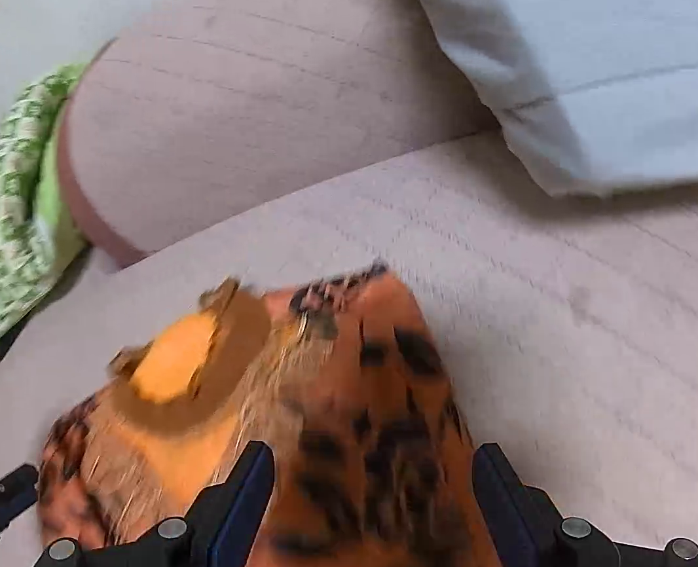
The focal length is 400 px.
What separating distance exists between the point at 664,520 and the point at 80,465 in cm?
40.3

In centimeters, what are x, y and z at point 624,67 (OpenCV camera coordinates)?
(14.9, -12.9, 16.3)

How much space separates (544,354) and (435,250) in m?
0.101

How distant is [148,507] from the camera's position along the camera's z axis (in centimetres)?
21.5

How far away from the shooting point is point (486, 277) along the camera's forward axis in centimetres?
23.5

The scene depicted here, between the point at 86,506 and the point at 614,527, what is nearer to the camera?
the point at 614,527

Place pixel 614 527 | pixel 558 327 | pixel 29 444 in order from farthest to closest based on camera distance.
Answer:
pixel 29 444
pixel 558 327
pixel 614 527

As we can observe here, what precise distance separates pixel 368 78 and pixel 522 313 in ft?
0.861

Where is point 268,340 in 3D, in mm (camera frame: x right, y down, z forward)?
(-44, 31, 217)

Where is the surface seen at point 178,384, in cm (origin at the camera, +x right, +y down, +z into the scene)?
(-10.9, 6.1, 23.5)

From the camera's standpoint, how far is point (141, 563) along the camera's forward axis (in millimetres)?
64

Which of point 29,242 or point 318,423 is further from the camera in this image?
point 29,242

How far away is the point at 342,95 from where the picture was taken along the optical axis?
1.192ft

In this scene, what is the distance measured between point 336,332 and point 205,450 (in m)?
0.106

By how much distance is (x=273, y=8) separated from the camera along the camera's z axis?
0.321m

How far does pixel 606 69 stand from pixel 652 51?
36 millimetres

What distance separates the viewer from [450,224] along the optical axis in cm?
26.9

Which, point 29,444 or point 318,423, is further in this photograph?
point 29,444

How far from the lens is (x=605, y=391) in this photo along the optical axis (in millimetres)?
169

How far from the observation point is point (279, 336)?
21.4 centimetres

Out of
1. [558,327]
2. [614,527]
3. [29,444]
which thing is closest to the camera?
[614,527]

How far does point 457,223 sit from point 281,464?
188 mm

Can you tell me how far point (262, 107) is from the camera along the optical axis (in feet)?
1.250
